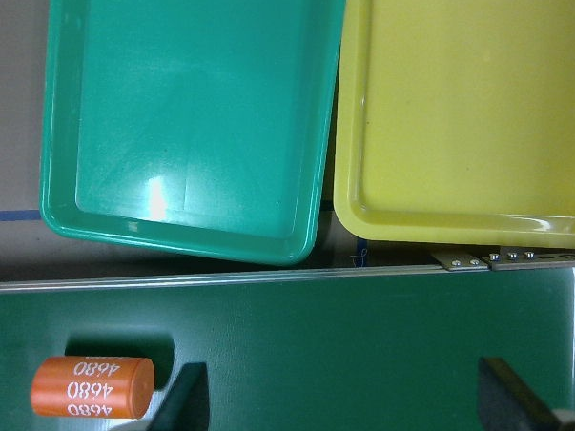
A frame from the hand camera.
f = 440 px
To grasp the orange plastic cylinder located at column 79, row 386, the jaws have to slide left.
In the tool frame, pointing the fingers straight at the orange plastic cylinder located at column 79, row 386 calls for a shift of 186 mm left and 97 mm down.
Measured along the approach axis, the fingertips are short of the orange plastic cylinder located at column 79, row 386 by 167 mm.
